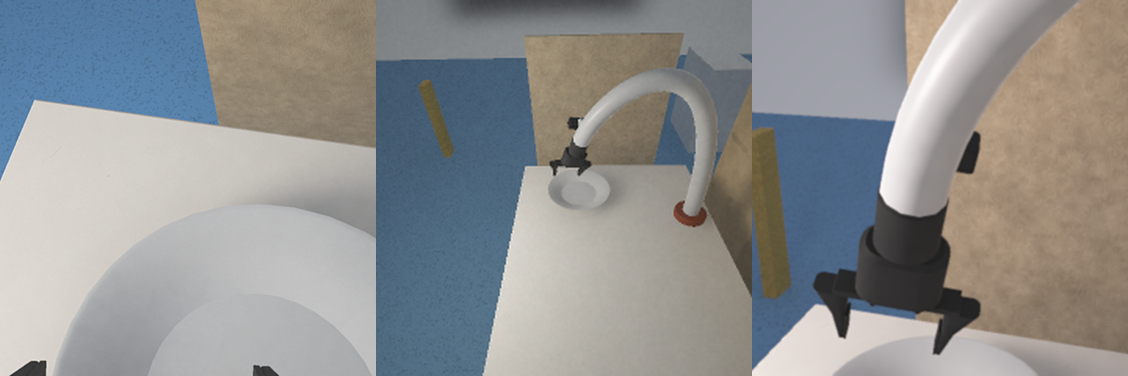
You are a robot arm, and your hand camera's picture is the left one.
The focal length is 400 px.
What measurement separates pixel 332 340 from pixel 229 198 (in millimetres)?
91

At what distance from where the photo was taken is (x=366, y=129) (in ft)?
2.885

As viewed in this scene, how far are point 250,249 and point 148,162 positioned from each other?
8.6 centimetres

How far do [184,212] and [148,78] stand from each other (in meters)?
1.255

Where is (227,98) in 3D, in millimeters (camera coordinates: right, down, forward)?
(87, -200, 898)

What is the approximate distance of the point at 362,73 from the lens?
2.347 ft

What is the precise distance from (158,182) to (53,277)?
86mm

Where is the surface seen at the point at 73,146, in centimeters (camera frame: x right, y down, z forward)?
(-7.7, -2.9, 26.8)

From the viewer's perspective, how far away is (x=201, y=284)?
21.4 cm

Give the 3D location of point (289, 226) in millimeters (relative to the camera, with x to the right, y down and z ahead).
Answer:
(51, 19, 205)

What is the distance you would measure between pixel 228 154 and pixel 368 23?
49.2cm

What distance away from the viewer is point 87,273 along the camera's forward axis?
235mm

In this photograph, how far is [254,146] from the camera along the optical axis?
0.805 feet

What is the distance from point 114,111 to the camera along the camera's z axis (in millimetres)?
272

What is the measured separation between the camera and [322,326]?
0.660 feet

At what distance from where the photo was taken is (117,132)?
0.871 ft

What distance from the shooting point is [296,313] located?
205 millimetres
